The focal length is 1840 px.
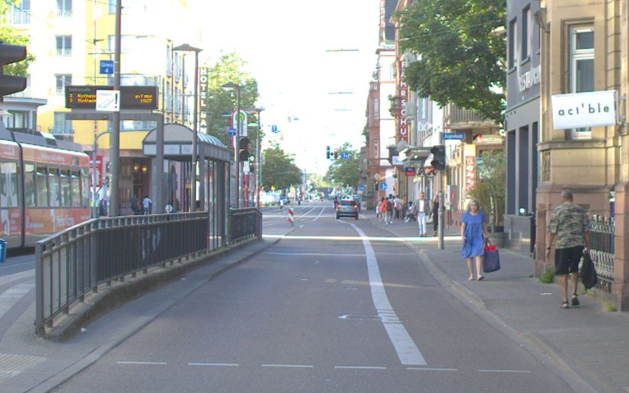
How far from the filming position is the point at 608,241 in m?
29.5

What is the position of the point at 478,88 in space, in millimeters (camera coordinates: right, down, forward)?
(5476, -3561, 61317)

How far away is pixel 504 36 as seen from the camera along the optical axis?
204ft

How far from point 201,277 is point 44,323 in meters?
15.2

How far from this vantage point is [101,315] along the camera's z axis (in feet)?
71.9

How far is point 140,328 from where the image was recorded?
73.3ft

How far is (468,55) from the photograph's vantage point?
6197 cm

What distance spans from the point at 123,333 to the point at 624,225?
13.4 m

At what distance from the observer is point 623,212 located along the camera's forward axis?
3257 centimetres

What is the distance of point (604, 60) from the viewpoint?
120ft

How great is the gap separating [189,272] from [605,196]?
26.5 ft

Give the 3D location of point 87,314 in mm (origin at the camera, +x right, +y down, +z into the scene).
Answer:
(-2631, 1357, 21323)

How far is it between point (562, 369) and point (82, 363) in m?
5.07

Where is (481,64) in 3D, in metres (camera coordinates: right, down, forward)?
(5.61, -4.40, 61.82)

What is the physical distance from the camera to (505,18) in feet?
204

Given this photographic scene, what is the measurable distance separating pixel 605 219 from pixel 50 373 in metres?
19.2

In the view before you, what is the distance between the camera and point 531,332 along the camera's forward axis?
25.3 metres

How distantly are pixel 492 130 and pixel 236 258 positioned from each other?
79.6ft
